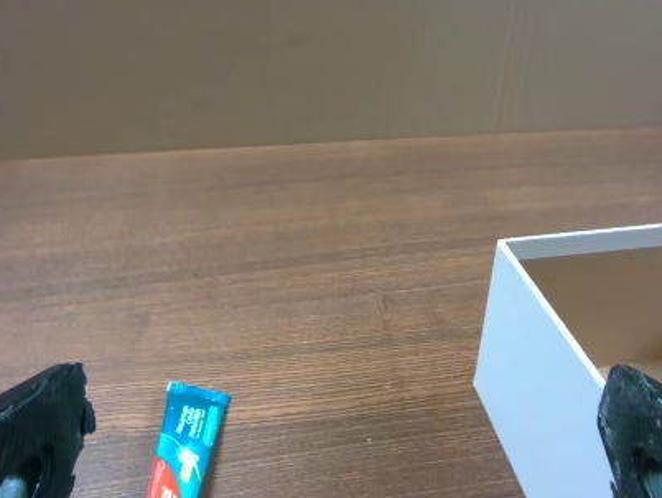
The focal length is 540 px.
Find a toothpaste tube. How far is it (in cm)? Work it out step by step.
Pixel: (198, 406)
Endpoints: (159, 438), (213, 448)
Span in the image = √((213 - 159)² + (448 - 438)²) = 55 px
True span ≈ 2.7 cm
Distance from the camera = focal length × true span / span in the image = 540 × 2.7 / 55 = 26.5 cm
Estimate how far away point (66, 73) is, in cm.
54.8
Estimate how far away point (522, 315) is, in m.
0.243
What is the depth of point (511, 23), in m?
0.584
